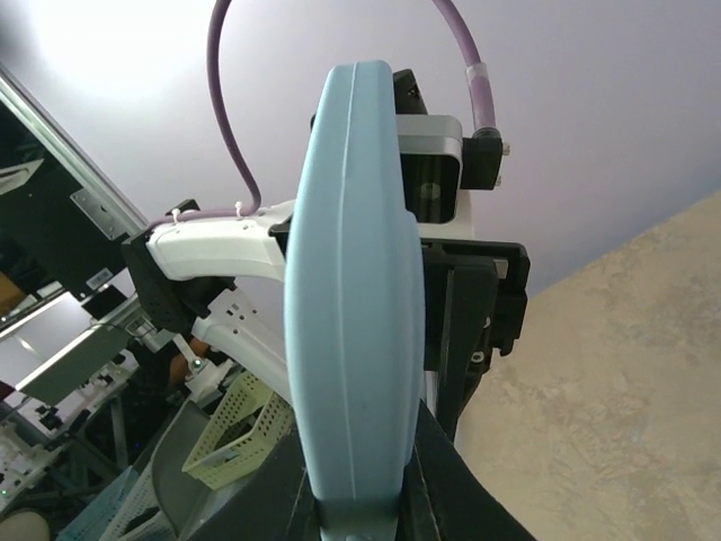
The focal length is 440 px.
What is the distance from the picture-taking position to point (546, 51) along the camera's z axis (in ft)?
2.048

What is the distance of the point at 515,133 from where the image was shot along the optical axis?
674 millimetres

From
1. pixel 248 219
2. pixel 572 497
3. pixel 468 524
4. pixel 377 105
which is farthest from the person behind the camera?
pixel 572 497

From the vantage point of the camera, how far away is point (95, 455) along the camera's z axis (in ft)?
10.387

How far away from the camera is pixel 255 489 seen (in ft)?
0.202

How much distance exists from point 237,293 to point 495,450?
0.354 m

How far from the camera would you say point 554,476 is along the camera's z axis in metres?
0.440

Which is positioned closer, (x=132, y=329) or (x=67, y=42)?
(x=67, y=42)

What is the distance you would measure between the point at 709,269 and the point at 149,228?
0.638 meters

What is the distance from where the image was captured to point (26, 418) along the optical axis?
2947 millimetres

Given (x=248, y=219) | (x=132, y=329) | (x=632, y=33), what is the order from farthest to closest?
(x=132, y=329)
(x=632, y=33)
(x=248, y=219)

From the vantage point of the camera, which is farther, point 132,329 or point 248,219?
point 132,329

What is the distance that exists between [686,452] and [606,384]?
0.115m

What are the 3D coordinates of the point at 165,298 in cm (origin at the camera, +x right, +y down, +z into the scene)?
(-20.5, 3.1, 46.1)

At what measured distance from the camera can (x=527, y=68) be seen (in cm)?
63.6

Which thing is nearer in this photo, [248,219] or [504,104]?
[248,219]

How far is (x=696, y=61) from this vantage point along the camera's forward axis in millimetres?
608

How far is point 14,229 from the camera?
0.790 m

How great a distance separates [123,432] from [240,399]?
116.97 inches

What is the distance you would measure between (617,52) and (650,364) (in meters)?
0.435

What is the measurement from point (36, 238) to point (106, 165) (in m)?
0.201

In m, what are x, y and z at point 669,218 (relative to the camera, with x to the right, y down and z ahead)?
(0.463, -0.075, 0.654)

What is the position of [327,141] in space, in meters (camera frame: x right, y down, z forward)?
(-0.005, -0.020, 0.071)
